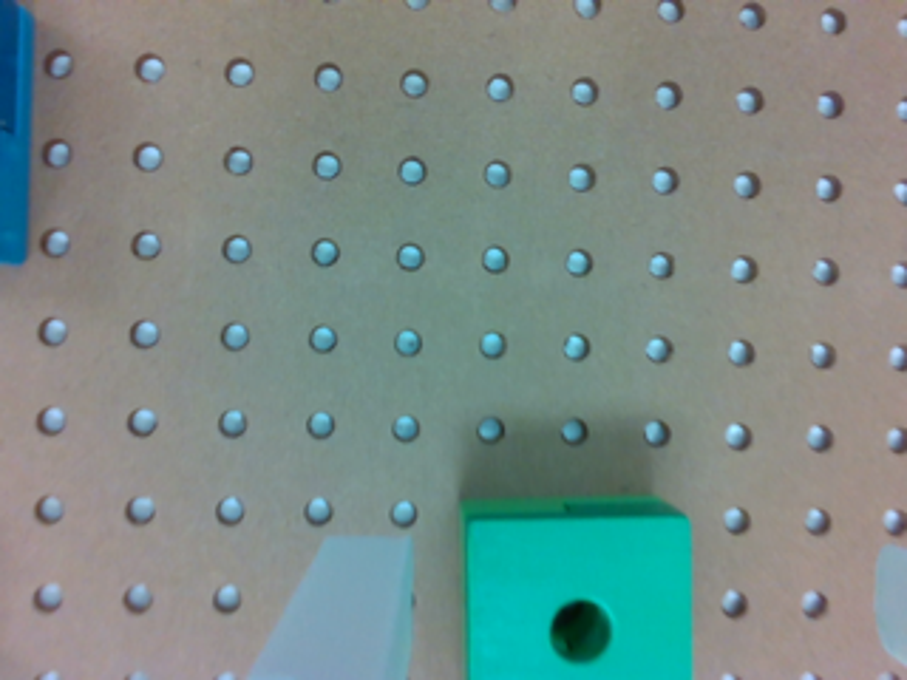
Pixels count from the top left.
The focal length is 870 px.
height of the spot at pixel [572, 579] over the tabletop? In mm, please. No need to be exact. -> 31 mm
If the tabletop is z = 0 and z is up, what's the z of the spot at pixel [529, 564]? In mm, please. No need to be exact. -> 31 mm
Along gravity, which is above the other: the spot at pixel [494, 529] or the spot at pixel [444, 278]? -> the spot at pixel [494, 529]
